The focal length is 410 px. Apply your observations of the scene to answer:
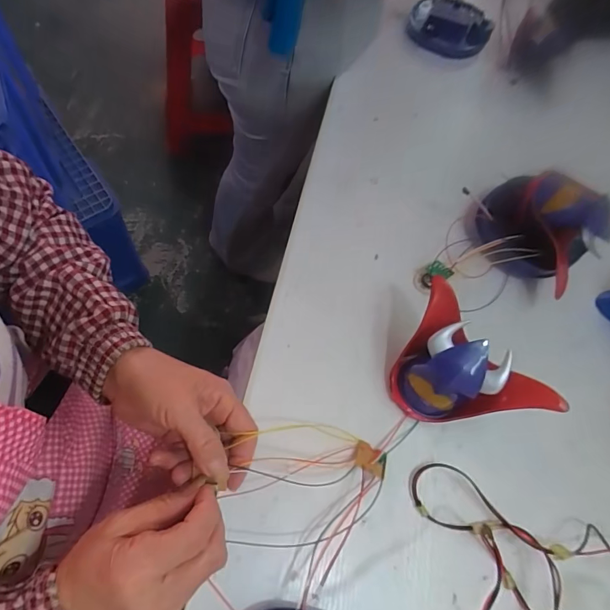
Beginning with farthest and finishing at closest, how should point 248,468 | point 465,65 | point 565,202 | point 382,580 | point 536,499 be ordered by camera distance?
point 465,65, point 565,202, point 536,499, point 382,580, point 248,468

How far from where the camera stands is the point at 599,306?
0.454m

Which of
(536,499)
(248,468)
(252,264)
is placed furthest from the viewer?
(252,264)

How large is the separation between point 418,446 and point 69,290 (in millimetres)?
314

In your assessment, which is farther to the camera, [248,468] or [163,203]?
[163,203]

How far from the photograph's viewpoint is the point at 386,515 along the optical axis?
13.29 inches

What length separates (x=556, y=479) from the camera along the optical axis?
1.255 feet

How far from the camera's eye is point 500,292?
0.446 meters

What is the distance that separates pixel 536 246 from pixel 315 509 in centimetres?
32.2

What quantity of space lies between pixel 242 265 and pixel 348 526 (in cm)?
90.7

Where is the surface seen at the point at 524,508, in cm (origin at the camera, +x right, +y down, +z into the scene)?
(17.5, 16.7, 36.5)

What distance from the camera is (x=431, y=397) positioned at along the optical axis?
35.8 centimetres

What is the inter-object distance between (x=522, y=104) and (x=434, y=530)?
1.823ft

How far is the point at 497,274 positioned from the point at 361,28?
330 millimetres

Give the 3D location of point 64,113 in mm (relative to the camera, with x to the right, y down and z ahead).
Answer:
(-783, -619, 1228)

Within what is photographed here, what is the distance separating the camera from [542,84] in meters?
0.596

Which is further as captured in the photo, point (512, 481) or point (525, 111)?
point (525, 111)

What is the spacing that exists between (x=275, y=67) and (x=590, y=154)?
17.39 inches

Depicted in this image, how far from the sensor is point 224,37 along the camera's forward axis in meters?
0.515

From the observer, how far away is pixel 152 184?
119.4cm

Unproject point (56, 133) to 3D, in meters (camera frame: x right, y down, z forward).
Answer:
(-0.541, -0.371, 0.816)

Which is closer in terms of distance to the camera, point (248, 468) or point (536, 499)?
point (248, 468)

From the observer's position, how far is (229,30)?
500 millimetres
